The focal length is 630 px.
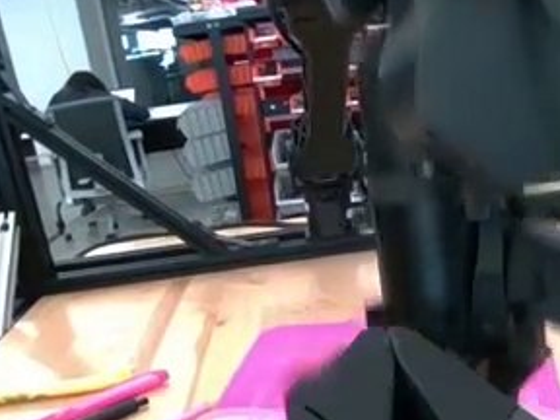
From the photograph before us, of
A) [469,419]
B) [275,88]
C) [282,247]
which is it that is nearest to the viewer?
[469,419]

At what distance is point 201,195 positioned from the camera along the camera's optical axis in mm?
2683

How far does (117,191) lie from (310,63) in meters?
0.289

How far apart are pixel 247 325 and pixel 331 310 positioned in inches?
3.11

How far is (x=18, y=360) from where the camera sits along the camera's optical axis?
590 mm

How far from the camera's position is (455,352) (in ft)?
0.776

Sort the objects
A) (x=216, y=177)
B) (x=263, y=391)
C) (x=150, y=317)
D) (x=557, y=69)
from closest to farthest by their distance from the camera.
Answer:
(x=557, y=69)
(x=263, y=391)
(x=150, y=317)
(x=216, y=177)

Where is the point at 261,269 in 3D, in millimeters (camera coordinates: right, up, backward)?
(-20, -68, -726)

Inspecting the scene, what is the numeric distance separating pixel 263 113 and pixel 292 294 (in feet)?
5.961

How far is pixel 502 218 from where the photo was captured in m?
0.233

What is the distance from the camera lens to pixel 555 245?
22.6 centimetres

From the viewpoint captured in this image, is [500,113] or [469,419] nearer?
[469,419]

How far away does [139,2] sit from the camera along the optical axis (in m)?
4.787

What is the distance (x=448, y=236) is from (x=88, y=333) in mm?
483

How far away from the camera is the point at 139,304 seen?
684 mm

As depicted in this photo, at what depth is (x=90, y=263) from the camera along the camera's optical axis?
0.791m

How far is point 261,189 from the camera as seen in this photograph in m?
2.517

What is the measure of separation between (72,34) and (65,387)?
4730 mm

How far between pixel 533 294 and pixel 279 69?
2159 millimetres

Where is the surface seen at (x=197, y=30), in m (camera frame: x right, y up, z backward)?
(-0.300, 0.662, -2.400)

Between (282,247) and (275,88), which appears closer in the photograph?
(282,247)

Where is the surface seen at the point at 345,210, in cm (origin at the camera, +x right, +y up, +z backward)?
(7.8, -0.2, -74.3)

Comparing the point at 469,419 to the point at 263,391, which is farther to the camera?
the point at 263,391
